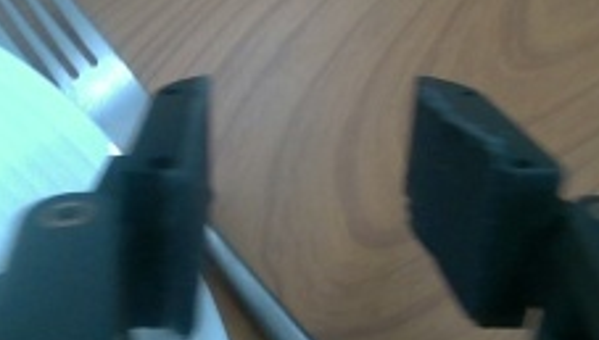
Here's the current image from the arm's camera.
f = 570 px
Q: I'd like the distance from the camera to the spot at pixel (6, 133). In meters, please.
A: The spot at pixel (6, 133) is at a depth of 0.110 m.
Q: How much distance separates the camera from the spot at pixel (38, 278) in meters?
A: Measured from the camera, the spot at pixel (38, 278) is 0.065 m away.
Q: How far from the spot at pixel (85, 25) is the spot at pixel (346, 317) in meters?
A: distance from the spot at pixel (346, 317) to the spot at pixel (85, 25) is roughly 0.101 m
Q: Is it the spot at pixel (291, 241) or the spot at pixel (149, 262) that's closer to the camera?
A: Between the spot at pixel (291, 241) and the spot at pixel (149, 262), the one closer to the camera is the spot at pixel (149, 262).
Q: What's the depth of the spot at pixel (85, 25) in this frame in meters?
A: Judging by eye, the spot at pixel (85, 25) is 0.148 m from the camera.
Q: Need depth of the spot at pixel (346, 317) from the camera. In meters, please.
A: The spot at pixel (346, 317) is at a depth of 0.142 m.
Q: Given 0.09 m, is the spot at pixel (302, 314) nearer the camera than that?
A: nope
